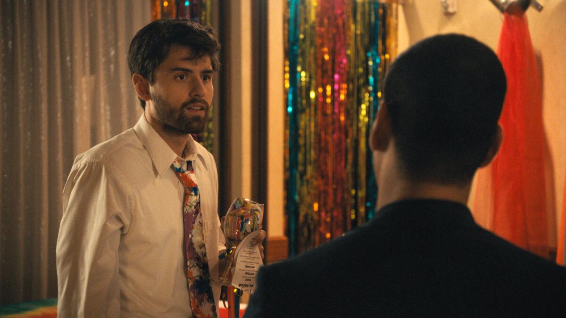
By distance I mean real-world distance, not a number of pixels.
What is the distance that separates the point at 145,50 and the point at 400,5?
2.28 meters

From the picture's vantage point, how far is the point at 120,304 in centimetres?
134

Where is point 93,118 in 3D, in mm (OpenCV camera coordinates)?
(-1056, -224, 2734)

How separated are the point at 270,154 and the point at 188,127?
4.66 feet

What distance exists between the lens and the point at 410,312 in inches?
20.7

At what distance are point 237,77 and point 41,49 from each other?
3.44ft

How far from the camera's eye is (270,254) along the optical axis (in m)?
2.92

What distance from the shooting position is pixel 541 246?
2.15 metres

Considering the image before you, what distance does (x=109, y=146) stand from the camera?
54.6 inches

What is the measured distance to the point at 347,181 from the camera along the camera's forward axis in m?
3.18

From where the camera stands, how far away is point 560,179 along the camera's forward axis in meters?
2.18

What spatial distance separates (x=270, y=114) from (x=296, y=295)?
238 centimetres

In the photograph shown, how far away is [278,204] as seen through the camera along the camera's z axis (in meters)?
2.95

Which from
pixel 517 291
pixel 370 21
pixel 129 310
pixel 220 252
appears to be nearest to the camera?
pixel 517 291

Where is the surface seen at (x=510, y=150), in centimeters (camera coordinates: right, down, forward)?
(102, -4, 220)

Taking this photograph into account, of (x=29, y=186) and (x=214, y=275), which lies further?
(x=29, y=186)

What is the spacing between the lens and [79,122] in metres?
2.67

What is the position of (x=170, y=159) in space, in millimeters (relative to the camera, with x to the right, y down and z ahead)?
(-338, 0, 1473)

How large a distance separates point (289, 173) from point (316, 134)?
11.9 inches

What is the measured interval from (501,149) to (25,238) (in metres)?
2.43

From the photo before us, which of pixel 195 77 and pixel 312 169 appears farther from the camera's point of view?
pixel 312 169

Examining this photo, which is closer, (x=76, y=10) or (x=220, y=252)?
(x=220, y=252)

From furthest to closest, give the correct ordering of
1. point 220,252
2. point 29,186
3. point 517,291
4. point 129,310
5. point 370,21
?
point 370,21 → point 29,186 → point 220,252 → point 129,310 → point 517,291
